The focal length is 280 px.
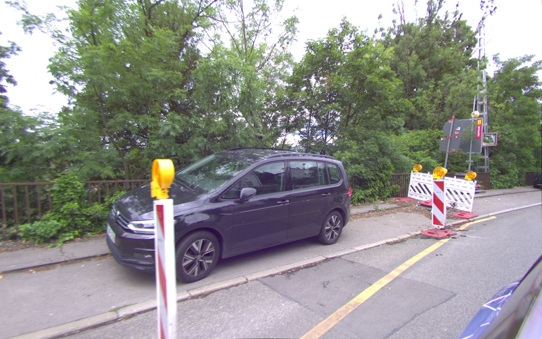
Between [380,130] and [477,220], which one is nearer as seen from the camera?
[477,220]

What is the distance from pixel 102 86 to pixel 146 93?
826 millimetres

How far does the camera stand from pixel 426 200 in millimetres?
9090

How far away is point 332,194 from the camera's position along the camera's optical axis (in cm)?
520

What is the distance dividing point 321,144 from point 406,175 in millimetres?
4291

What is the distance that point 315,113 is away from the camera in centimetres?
990

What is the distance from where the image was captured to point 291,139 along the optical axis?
13.0m

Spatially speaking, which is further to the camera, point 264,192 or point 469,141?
point 469,141

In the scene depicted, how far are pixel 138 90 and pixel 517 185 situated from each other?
2087cm

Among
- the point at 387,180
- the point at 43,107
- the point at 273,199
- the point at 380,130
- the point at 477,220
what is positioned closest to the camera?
the point at 273,199

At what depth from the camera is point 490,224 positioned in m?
7.56

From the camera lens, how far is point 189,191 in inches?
150

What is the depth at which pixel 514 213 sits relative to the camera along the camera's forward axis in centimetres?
923

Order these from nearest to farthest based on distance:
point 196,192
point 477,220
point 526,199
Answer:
point 196,192, point 477,220, point 526,199

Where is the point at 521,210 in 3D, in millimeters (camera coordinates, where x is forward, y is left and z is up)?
(9758, -8855, -1497)

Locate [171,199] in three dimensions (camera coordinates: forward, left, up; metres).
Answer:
(3.67, 1.26, -0.42)

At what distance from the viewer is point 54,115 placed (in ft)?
17.2

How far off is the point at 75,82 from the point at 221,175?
290 centimetres

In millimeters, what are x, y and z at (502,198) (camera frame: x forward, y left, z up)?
(12222, -10256, -1335)

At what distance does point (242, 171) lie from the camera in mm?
4064

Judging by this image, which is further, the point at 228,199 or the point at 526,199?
the point at 526,199

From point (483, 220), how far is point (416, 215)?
1.94 metres

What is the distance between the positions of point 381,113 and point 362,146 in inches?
97.2
